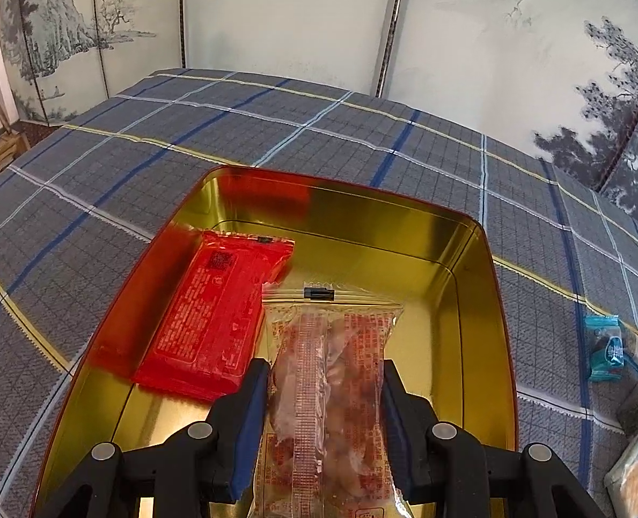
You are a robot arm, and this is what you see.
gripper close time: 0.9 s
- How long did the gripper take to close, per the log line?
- 0.9 s
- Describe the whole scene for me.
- A two-fingered black gripper is at a clear plastic packet with reddish printing, over a shiny gold-coloured container. The container sits on a grey plaid cloth, with a few small wrapped items off to the right. Behind it are pale panels painted with trees and scenery.
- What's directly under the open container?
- a plaid cloth
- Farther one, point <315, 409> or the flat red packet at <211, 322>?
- the flat red packet at <211, 322>
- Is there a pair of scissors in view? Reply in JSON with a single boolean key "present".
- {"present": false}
